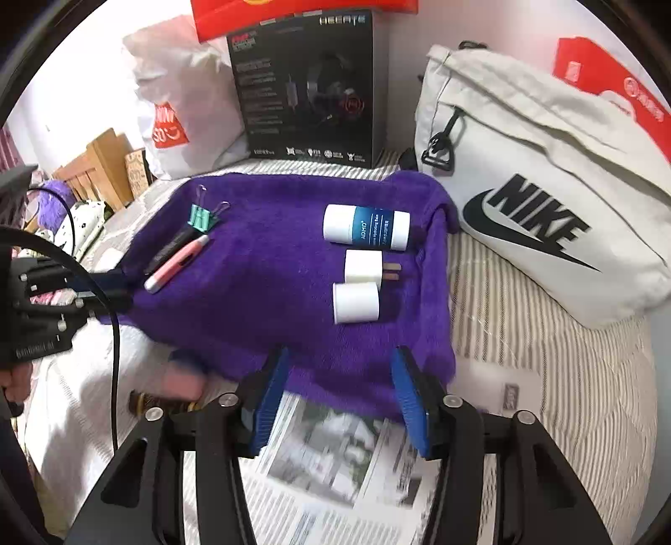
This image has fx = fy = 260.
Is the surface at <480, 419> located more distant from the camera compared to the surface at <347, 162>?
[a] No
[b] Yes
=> a
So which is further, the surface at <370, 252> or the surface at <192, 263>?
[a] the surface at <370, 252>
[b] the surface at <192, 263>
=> b
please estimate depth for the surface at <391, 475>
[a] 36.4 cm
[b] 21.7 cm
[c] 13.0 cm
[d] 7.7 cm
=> c
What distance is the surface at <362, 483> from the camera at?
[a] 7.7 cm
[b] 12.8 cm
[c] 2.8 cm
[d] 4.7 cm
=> b
